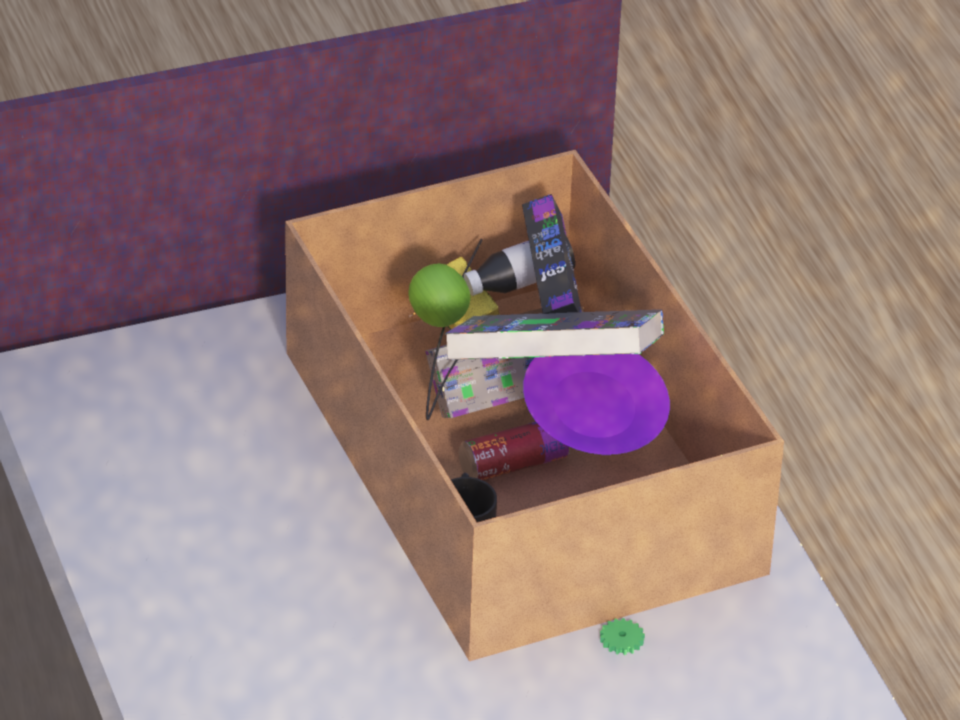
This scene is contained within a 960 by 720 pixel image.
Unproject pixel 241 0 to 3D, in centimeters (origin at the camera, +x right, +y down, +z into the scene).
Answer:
(-40.6, -61.3, 673.1)

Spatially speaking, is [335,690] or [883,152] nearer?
[335,690]

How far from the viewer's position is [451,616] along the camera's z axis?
185.82 inches

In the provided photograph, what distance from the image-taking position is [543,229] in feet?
16.35

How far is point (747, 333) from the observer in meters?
6.11

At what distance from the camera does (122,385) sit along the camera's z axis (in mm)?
5053

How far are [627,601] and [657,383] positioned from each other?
288 mm

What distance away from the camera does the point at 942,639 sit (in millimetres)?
5621

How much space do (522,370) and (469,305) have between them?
4.57 inches

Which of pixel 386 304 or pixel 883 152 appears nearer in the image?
pixel 386 304

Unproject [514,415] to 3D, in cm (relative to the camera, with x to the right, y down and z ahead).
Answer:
(4.4, 7.1, 502.6)

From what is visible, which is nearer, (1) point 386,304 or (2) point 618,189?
(1) point 386,304

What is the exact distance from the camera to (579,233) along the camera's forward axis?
5133 millimetres

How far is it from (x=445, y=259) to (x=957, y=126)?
5.442 ft

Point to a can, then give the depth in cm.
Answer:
(509, 451), 490.8 cm

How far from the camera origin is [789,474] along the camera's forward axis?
5.87 m

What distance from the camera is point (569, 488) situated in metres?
4.93

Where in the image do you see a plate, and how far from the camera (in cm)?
(597,401), 484.8 cm

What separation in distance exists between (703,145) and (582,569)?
6.237 ft
